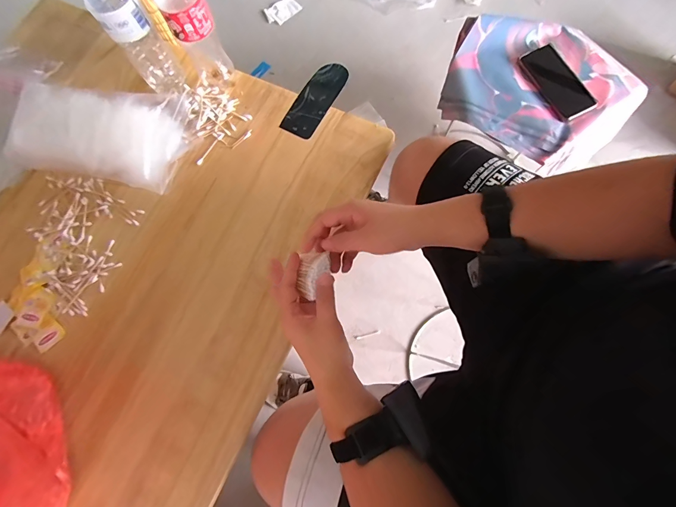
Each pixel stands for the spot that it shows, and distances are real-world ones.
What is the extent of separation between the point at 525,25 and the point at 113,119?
780 millimetres

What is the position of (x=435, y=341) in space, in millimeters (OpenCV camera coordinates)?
(295, 268, 1010)

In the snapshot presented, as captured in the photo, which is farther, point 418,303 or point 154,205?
point 418,303

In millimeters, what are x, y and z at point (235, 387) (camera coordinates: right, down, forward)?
(-147, 192, 475)

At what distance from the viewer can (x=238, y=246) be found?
0.524m

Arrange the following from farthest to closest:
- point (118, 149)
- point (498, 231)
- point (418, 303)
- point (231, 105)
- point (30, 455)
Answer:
point (418, 303), point (231, 105), point (118, 149), point (30, 455), point (498, 231)

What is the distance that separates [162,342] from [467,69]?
2.394ft

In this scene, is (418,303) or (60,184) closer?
(60,184)

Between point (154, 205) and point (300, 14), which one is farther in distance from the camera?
point (300, 14)

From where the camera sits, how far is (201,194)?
546 mm

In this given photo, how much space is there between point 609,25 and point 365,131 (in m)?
1.360

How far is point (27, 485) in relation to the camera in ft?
1.295

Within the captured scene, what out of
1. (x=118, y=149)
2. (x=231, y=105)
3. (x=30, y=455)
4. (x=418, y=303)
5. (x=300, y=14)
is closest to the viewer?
(x=30, y=455)

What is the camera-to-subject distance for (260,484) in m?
0.433

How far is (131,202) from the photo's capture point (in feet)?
1.784

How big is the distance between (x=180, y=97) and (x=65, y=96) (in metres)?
0.167

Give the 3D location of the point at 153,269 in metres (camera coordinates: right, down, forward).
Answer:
(-0.284, 0.025, 0.514)

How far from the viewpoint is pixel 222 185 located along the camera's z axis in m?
0.549

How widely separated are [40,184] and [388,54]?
42.72 inches

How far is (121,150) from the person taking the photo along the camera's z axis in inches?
19.85

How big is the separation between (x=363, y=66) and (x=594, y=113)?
2.545 ft

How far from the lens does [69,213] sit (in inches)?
21.08

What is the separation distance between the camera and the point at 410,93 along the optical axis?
45.41 inches
